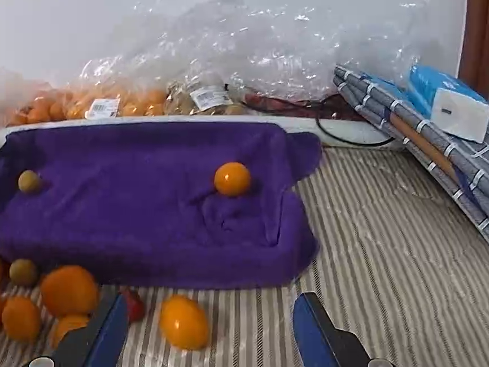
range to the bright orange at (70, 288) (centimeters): 22.6
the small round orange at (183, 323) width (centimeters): 3.3
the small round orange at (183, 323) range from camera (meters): 0.213
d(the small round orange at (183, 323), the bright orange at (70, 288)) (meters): 0.084
